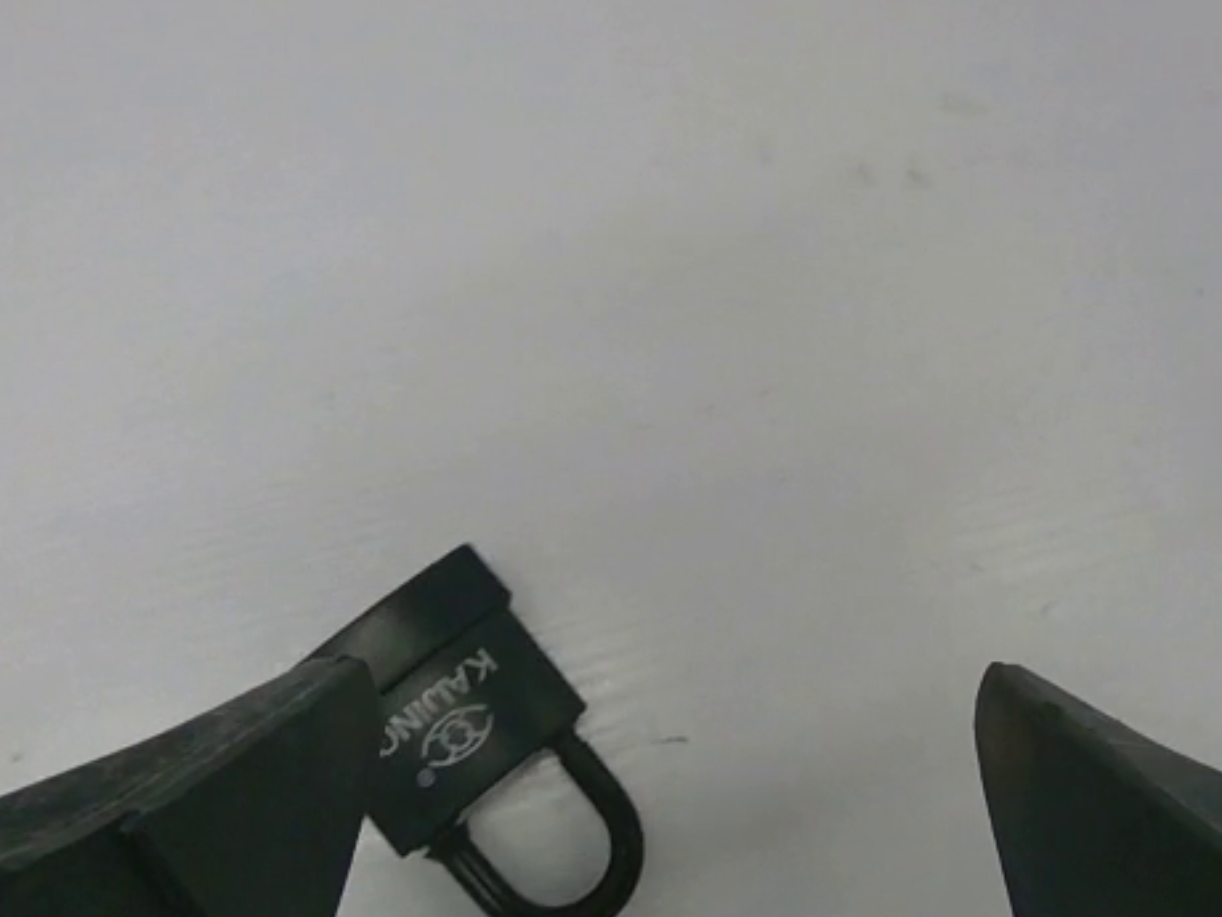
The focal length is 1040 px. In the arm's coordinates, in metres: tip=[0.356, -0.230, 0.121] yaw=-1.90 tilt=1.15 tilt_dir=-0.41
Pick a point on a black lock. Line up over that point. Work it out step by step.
Black lock: at (476, 700)
Going straight down, the gripper lands at: (615, 742)
Offset right in the image ≈ -0.032 m
Offset up in the image ≈ 0.006 m
Image right, in the arm's axes = (cos(yaw), sin(yaw)) = (cos(-1.90), sin(-1.90)) = (-0.323, -0.946)
Image up, in the arm's axes = (-sin(yaw), cos(yaw)) = (0.946, -0.323)
Move = offset right × image right + offset up × image up = -0.032 × (-0.323, -0.946) + 0.006 × (0.946, -0.323) = (0.016, 0.028) m
New position = tip + move = (0.356, -0.230) + (0.016, 0.028) = (0.372, -0.202) m
Distance to move = √(0.016² + 0.028²) = 0.032 m
Lined up already (within 0.02 m)? 0.032 ≥ 0.02, so no
